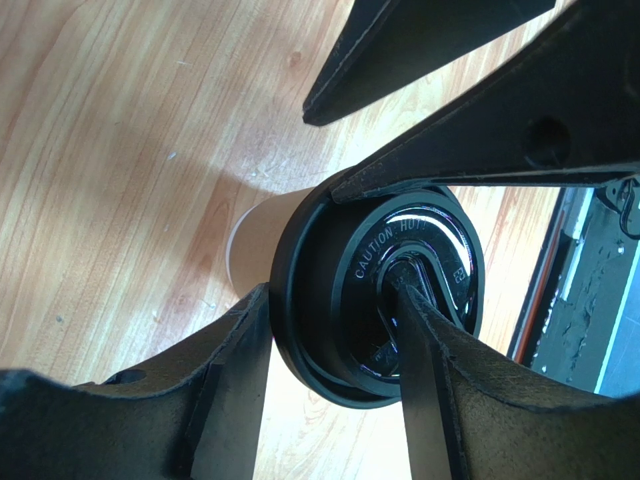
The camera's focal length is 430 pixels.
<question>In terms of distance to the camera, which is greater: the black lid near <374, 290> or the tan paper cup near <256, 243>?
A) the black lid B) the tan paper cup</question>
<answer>B</answer>
